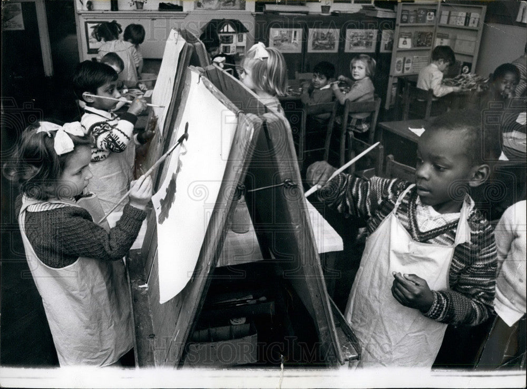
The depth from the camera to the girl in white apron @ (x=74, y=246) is 59.0 in.
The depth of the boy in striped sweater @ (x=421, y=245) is 62.0 in.
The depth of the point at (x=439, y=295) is 61.0 in.
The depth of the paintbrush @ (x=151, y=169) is 59.2 in.
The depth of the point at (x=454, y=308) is 61.0 in.
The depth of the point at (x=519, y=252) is 64.3 in.
